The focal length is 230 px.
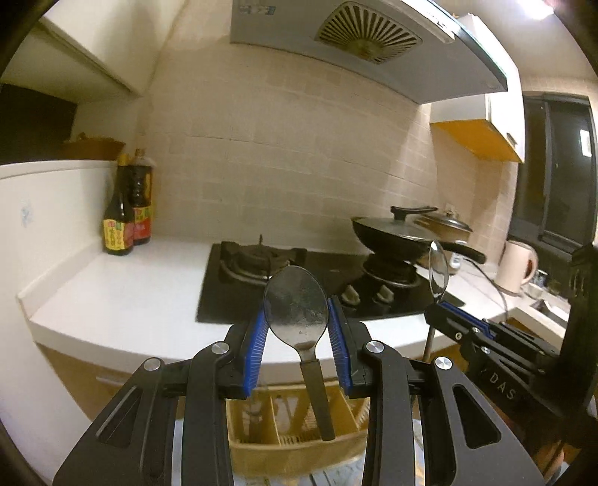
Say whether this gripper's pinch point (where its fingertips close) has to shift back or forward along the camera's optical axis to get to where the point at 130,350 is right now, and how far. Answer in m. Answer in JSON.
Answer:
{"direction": "forward", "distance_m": 0.100}

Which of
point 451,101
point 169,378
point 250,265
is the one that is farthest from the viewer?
point 451,101

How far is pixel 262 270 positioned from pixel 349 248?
1.716 feet

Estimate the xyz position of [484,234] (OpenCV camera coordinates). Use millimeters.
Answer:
(1105, -81, 1041)

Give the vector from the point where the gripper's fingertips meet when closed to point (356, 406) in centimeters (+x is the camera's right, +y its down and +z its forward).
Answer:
(7.3, 16.6, 10.4)

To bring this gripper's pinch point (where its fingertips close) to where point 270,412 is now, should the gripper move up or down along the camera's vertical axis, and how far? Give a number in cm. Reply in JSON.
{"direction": "down", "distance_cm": 13.8}

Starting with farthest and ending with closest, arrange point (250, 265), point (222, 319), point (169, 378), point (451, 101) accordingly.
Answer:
point (451, 101)
point (250, 265)
point (222, 319)
point (169, 378)

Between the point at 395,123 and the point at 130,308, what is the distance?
1106 mm

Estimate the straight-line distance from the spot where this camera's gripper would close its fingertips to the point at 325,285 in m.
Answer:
0.436

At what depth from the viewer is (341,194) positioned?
2.884 feet

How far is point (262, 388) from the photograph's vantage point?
0.208 metres

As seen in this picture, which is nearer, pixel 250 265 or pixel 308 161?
pixel 250 265

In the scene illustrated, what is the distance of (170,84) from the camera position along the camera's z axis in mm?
564

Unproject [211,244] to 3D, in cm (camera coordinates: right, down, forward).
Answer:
(-28.6, -1.2, 71.0)

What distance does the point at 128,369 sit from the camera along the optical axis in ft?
0.764

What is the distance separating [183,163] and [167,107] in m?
0.229

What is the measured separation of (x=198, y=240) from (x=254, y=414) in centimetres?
63.4

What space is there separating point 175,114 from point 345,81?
65.9cm

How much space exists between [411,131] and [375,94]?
0.243 m

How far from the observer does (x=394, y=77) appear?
2.271 ft

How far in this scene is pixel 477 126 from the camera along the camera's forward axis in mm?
678

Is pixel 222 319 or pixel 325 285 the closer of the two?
pixel 222 319

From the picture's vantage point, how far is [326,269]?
663 millimetres

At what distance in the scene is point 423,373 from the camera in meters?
0.062

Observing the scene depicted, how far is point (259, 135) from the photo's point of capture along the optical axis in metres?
0.726

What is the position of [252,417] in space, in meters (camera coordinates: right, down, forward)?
(-0.053, 0.194, 0.208)

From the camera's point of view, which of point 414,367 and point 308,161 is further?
point 308,161
